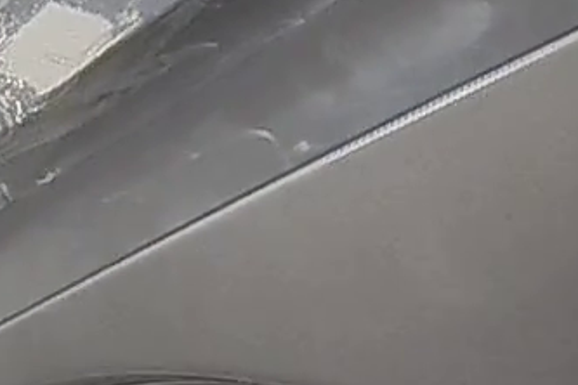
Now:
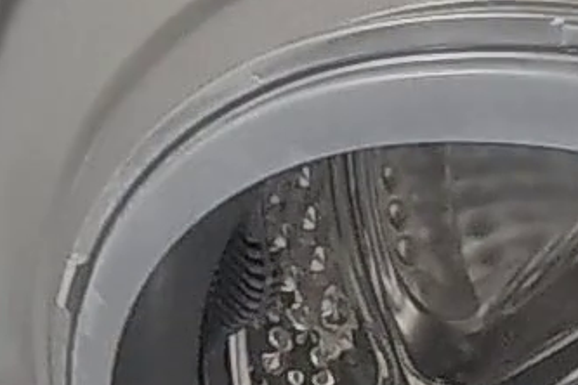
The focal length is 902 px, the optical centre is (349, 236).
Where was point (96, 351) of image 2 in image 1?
out of view
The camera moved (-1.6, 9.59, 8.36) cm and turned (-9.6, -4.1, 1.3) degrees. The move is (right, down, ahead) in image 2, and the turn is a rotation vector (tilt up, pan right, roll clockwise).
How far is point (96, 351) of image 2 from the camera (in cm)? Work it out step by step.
Same point in image 1: out of view, so can't triangulate
Estimated depth ≈ 24.8 cm
